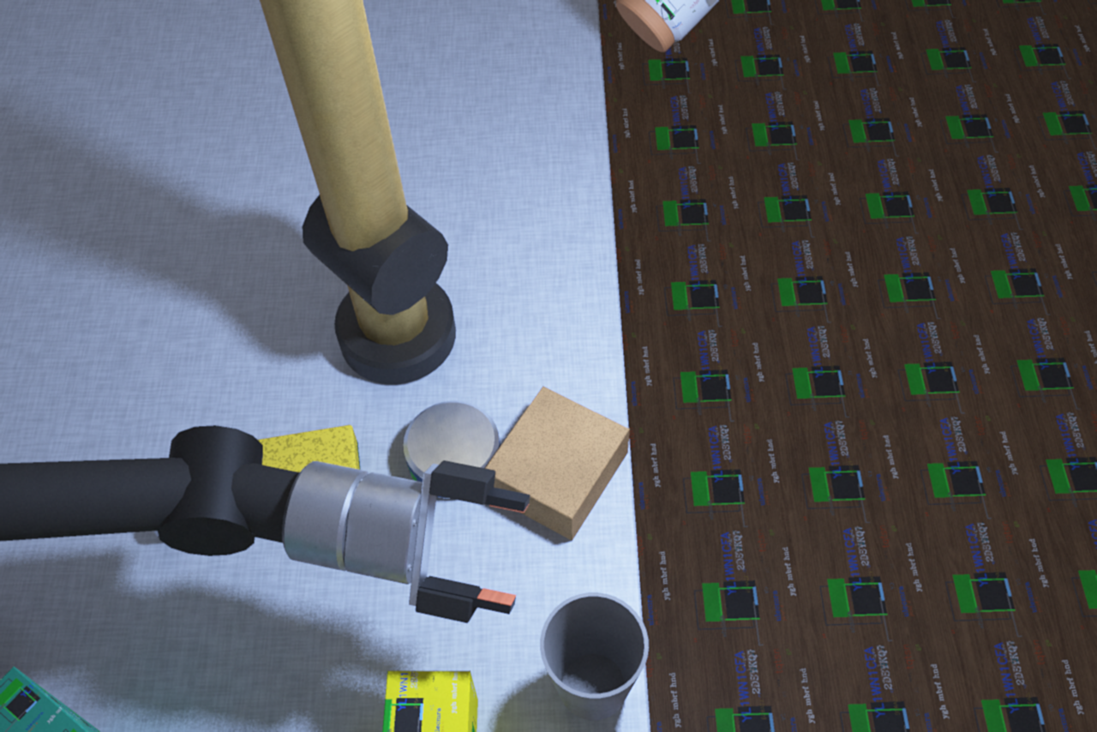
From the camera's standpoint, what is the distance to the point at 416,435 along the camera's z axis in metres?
1.010

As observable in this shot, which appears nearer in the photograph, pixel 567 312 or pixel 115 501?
pixel 115 501

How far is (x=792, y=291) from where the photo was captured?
83.03 inches

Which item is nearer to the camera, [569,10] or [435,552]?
[435,552]

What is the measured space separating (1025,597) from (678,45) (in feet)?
4.399

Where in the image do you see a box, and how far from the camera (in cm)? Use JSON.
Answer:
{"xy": [560, 460], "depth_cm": 98.0}

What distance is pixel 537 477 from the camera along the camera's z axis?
0.972 metres

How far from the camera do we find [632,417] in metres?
1.974

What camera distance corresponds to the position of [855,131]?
2318mm

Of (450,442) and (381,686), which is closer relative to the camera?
(381,686)

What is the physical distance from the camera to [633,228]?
7.213ft

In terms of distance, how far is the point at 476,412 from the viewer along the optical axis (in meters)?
1.021

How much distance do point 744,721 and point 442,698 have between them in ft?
3.170

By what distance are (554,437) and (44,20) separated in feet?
2.826

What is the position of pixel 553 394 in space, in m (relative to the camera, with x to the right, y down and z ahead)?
(0.004, 0.026, 1.016)

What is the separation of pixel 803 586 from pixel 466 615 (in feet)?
3.625

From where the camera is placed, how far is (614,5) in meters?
2.541

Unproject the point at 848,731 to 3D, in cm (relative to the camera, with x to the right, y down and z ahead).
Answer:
(44.1, 53.7, 167.9)
